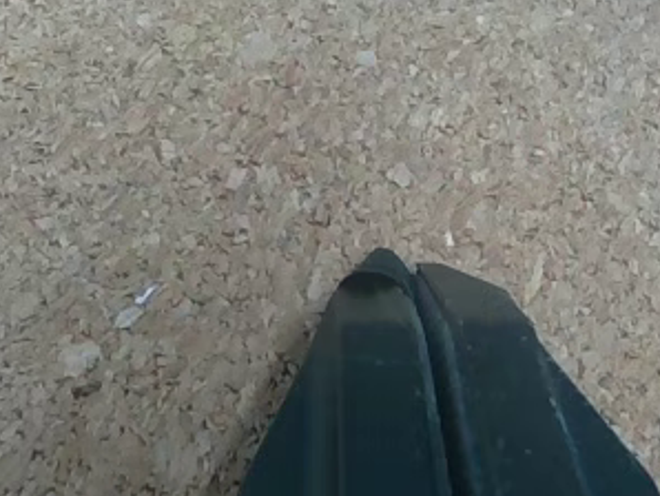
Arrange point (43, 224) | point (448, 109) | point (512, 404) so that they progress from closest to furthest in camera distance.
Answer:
point (512, 404) < point (43, 224) < point (448, 109)

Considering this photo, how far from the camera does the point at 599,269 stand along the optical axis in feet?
0.375

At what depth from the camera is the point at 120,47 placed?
0.118m

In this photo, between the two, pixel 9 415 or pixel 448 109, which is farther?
pixel 448 109

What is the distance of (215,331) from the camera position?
98 millimetres

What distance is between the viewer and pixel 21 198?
10.2 centimetres

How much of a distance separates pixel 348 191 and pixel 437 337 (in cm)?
3.7

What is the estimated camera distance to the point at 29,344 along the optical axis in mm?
93

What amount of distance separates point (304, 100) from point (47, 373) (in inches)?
1.99

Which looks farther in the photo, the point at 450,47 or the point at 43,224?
the point at 450,47

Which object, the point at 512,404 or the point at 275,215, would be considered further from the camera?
the point at 275,215

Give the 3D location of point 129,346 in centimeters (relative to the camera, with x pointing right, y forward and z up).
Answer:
(-2.2, 9.5, -1.1)

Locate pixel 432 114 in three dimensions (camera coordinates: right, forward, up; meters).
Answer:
(0.015, 0.123, 0.019)

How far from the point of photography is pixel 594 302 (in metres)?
0.111

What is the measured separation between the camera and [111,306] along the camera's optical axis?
0.319ft

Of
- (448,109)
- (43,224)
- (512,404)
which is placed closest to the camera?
(512,404)

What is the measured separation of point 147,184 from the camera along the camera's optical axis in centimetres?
10.7

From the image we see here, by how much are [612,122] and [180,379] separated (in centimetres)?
7.6

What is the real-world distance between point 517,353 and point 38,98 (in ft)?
0.226

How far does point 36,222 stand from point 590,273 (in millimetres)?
69

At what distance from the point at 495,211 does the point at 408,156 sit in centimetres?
1.4

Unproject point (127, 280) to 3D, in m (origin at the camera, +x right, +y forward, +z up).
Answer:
(-0.023, 0.099, -0.004)

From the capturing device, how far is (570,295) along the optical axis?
111mm
